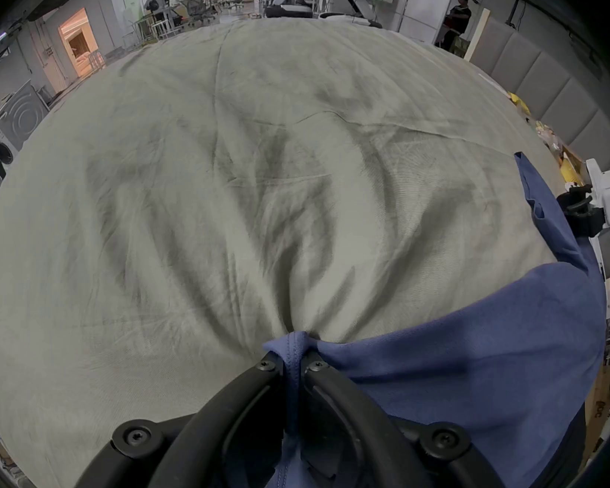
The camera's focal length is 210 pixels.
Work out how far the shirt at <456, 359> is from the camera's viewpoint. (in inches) roughly 3.8 in
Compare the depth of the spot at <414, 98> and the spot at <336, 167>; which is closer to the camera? the spot at <336, 167>
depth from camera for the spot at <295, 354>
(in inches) roughly 3.3 in
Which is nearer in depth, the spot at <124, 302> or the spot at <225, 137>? the spot at <124, 302>
